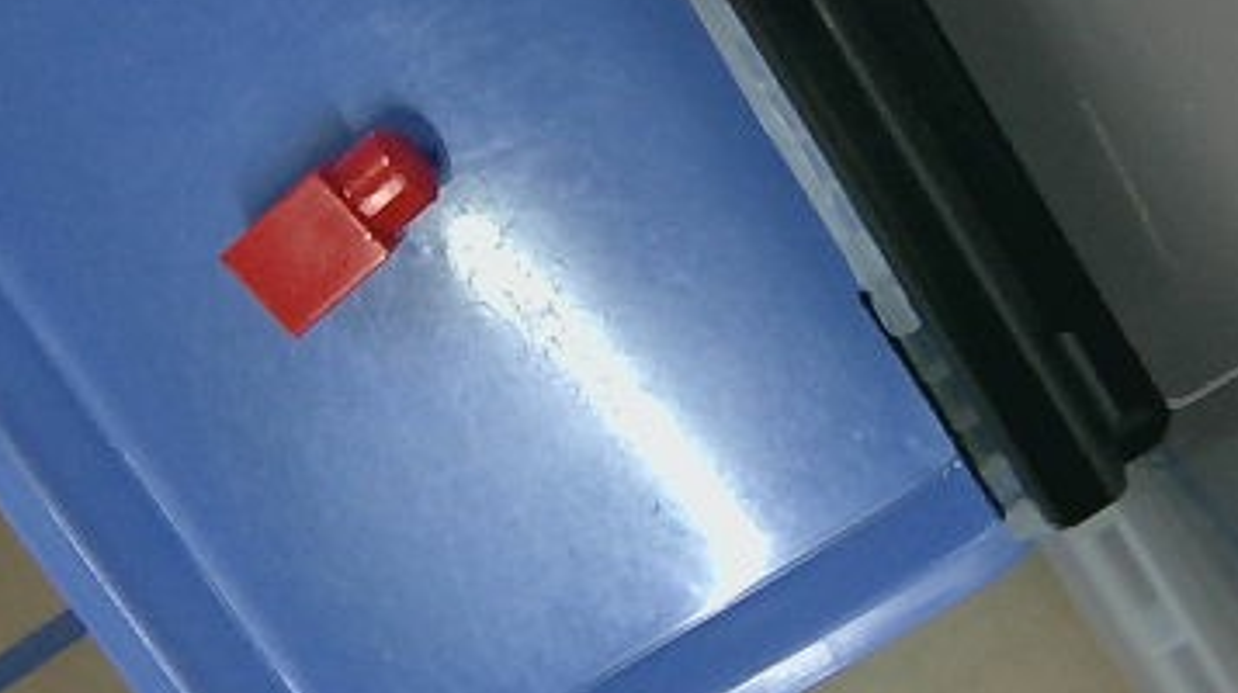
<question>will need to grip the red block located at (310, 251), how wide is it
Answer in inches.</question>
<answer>1.2 inches</answer>
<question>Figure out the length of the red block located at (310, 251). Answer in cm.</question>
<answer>About 5.8 centimeters, I think.</answer>
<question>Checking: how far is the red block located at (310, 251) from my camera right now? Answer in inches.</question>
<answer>Close to 17.1 inches.</answer>
